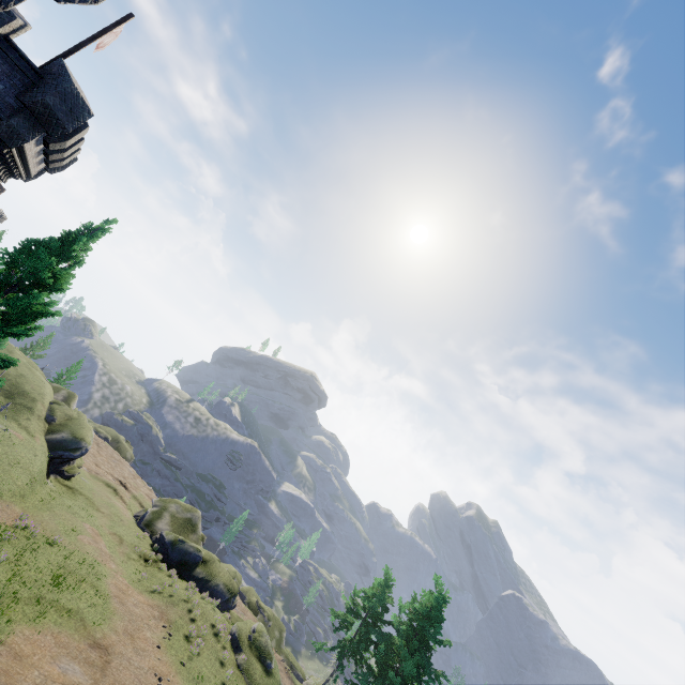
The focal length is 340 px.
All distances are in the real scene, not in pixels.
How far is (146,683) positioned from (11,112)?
27554 millimetres

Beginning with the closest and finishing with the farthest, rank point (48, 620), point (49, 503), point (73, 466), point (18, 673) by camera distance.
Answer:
point (18, 673), point (48, 620), point (49, 503), point (73, 466)

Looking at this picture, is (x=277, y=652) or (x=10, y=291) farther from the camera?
(x=277, y=652)

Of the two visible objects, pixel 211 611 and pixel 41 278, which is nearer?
pixel 41 278

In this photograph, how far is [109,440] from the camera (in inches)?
2744

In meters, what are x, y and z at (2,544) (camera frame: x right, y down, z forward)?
(-20.65, 12.26, 20.81)

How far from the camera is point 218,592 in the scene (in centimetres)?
3281

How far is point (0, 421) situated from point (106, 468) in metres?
28.2

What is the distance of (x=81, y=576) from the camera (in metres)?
23.8

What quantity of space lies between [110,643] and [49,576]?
5753mm

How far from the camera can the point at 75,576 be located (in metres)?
23.3

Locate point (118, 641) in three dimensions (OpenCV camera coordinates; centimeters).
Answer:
(-1335, 1781, 2039)

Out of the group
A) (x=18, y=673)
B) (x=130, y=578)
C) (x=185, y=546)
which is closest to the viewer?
(x=18, y=673)

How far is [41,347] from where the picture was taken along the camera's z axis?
64562mm

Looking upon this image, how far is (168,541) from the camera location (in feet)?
123

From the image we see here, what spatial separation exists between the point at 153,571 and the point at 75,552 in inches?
369

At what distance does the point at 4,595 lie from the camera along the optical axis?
57.0 ft

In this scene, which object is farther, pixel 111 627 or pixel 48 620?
pixel 111 627

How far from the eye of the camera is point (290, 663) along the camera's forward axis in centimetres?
5228

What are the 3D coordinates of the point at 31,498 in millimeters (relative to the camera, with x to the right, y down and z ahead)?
(-25830, 12937, 28453)

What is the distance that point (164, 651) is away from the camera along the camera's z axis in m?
22.2

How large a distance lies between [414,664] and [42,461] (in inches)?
1468

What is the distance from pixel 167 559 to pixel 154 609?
11.1 m
